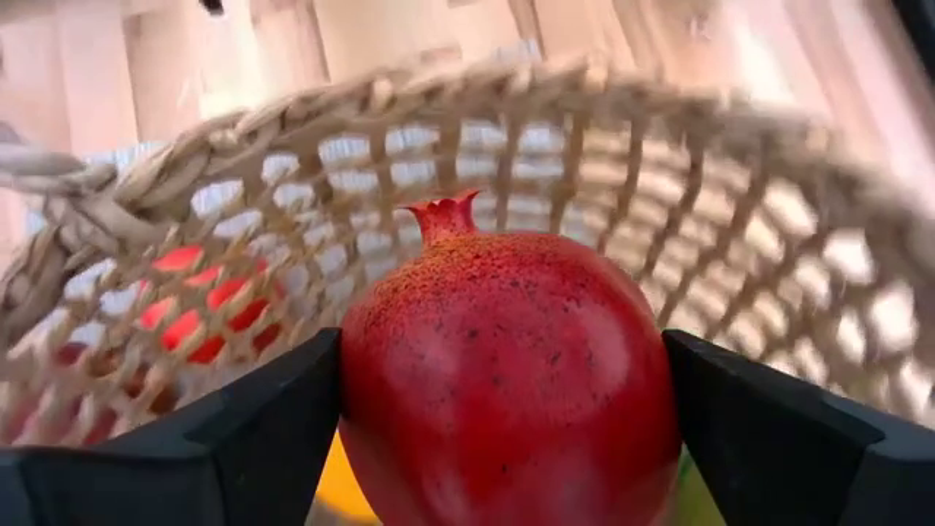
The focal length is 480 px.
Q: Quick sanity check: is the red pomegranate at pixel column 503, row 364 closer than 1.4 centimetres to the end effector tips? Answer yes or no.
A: No
